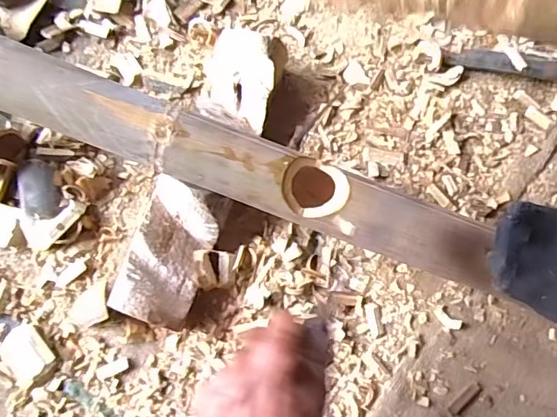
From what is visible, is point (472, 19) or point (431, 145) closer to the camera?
point (472, 19)

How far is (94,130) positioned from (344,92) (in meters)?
0.258

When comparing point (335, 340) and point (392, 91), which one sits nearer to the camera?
point (335, 340)

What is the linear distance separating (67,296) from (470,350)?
1.259 ft

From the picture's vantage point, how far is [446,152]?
19.96 inches

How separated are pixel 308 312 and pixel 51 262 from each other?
0.251 m

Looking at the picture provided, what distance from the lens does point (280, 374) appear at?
0.309 meters

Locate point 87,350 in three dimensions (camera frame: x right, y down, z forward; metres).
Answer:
(-0.178, 0.132, 0.461)

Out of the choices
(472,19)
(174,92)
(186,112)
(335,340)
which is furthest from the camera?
(174,92)

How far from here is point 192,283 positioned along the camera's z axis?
1.490 ft

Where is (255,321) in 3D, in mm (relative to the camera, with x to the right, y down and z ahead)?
(-21, 106, 465)

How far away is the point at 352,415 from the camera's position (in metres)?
0.450

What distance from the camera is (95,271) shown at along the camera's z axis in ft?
1.573

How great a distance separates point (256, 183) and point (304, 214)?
0.049 meters

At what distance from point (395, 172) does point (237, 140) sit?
17.7 centimetres

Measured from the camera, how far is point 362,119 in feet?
1.709

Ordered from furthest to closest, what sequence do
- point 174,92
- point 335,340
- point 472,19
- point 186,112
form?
point 174,92, point 335,340, point 186,112, point 472,19

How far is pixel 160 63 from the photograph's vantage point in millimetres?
536

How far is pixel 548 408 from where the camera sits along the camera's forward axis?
17.77 inches

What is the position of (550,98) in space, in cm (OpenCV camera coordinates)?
(28.3, -11.5, 51.7)

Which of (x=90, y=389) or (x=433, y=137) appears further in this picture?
(x=433, y=137)

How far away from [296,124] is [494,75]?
0.216 meters

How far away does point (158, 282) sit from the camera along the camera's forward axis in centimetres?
44.4
